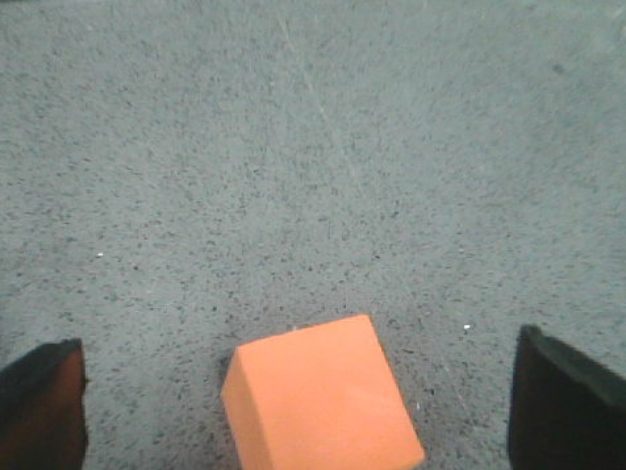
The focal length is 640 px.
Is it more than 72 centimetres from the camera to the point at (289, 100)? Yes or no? no
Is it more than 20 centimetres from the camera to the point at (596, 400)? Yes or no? no
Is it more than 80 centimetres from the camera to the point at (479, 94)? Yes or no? no
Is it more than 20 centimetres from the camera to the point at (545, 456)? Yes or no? no
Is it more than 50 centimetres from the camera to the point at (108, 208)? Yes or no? no
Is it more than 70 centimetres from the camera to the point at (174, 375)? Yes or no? no
